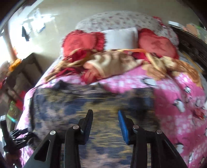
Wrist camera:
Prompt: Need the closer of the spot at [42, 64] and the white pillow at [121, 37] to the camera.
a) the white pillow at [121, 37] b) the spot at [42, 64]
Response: a)

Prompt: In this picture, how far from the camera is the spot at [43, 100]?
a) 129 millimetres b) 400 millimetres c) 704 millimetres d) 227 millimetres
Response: d)

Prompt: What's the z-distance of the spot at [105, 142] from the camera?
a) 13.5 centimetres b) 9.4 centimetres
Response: a)

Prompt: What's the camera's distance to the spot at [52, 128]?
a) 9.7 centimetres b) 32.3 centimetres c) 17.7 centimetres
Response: c)

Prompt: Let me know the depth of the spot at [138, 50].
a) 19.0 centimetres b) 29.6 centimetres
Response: b)

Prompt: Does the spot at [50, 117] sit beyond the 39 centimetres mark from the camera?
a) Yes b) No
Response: b)

